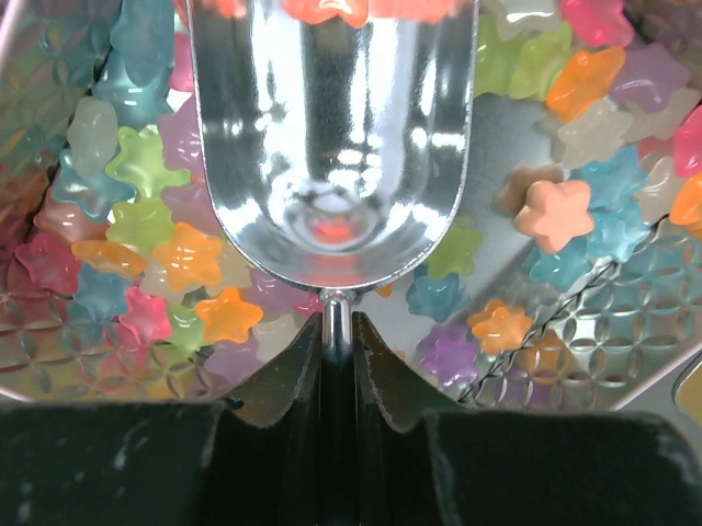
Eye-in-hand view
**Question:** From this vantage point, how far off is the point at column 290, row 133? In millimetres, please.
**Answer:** 104 millimetres.

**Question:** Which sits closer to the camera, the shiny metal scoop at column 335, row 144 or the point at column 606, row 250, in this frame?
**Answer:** The shiny metal scoop at column 335, row 144.

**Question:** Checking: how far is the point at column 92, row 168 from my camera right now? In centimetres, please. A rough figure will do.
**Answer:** 13 centimetres.

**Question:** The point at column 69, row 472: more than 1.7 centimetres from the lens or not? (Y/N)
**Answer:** Y.

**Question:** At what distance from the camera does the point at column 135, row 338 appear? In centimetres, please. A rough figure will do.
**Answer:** 16 centimetres.

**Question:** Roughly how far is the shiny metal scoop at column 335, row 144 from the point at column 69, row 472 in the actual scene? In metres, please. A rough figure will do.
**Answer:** 0.09 metres.

